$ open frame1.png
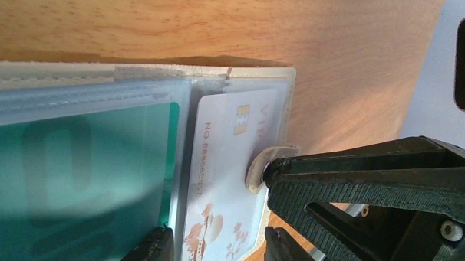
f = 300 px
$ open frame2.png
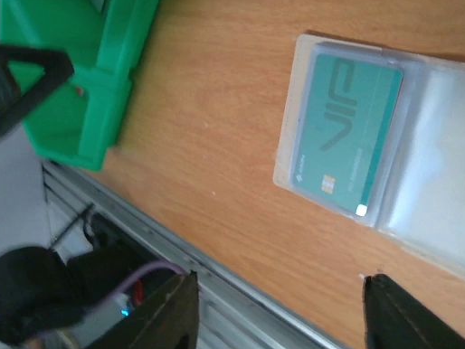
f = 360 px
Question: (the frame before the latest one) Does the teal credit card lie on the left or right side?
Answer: left

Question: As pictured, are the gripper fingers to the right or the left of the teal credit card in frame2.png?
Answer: left

